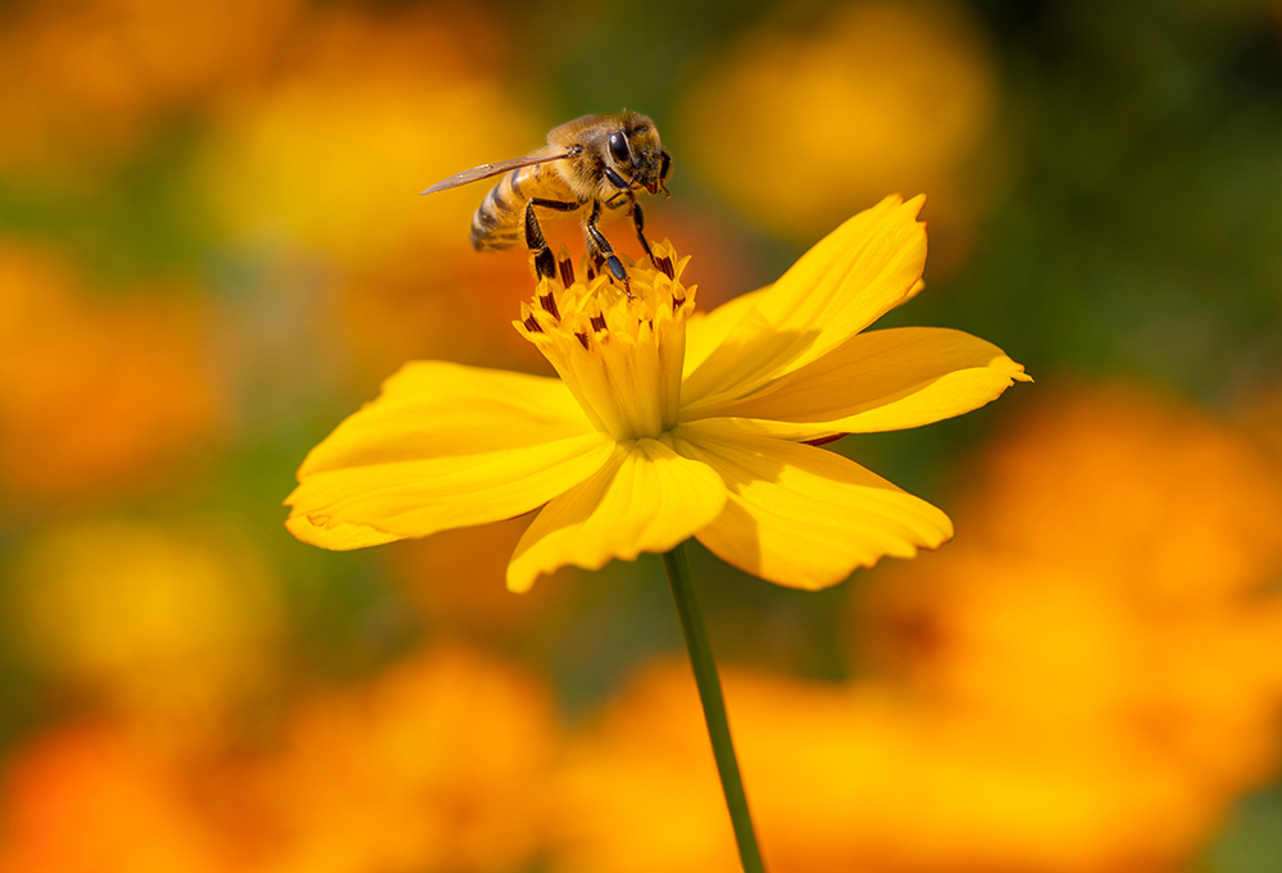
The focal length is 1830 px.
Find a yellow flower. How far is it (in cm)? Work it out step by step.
Position in the image: (671, 422)
Edge pixels: (291, 494), (1019, 365)
Size in pixels = √((1019 - 291)² + (494 - 365)²) = 739 px
True size ≈ 4.3 cm
Depth = focal length × true size / size in pixels = 1830 × 4.3 / 739 = 10.6 cm
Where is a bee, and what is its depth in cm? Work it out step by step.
Position in the image: (572, 186)
Edge pixels: (472, 224), (667, 153)
Size in pixels = √((667 - 472)² + (224 - 153)²) = 208 px
True size ≈ 1.4 cm
Depth = focal length × true size / size in pixels = 1830 × 1.4 / 208 = 12.3 cm
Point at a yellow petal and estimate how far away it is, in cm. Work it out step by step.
Position in the image: (880, 386)
Edge pixels: (685, 414), (1021, 365)
Size in pixels = √((1021 - 685)² + (414 - 365)²) = 340 px
True size ≈ 1.9 cm
Depth = focal length × true size / size in pixels = 1830 × 1.9 / 340 = 10.2 cm
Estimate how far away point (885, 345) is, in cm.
10.6
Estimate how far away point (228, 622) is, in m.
0.169
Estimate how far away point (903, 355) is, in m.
0.105
